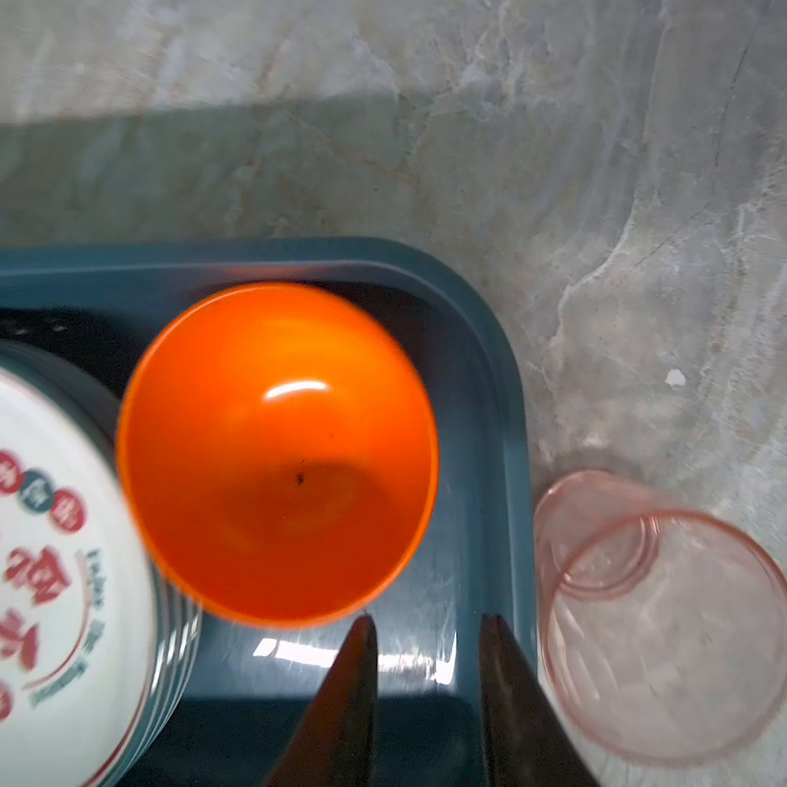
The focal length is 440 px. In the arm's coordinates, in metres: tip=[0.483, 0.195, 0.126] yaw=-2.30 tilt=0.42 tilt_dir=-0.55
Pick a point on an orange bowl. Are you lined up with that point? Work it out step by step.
Orange bowl: pixel (280, 449)
Spot straight below the gripper: (441, 489)
Error right in the image ≈ -0.071 m
Error up in the image ≈ 0.020 m
Image right, in the arm's axes = (cos(yaw), sin(yaw)) = (cos(-2.30), sin(-2.30)) = (-0.666, -0.746)
Image up, in the arm's axes = (-sin(yaw), cos(yaw)) = (0.746, -0.666)
Move = error right · image right + error up · image up = -0.071 · (-0.666, -0.746) + 0.020 · (0.746, -0.666) = (0.062, 0.040) m
New position = tip + move = (0.483, 0.195) + (0.062, 0.040) = (0.545, 0.235) m
Distance to move = √(0.062² + 0.040²) = 0.074 m
Lined up (within 0.02 m)? 0.074 ≥ 0.02, so no
